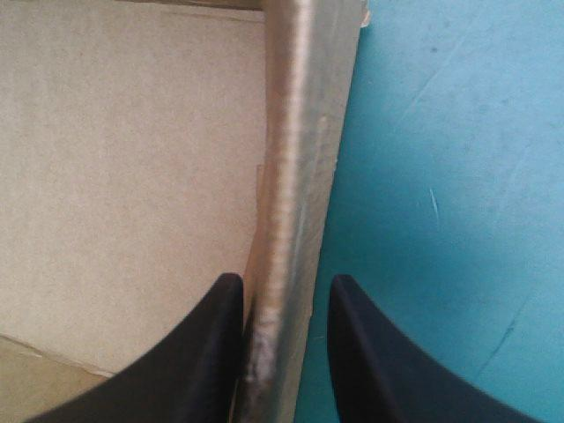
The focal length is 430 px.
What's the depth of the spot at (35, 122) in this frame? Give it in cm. 20.7 cm.
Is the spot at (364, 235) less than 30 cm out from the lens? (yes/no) Yes.
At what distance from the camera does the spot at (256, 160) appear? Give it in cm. 18.0 cm.
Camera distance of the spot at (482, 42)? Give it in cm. 15.6 cm.
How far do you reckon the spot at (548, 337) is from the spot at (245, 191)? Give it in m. 0.127 m.
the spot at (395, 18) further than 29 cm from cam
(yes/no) No.
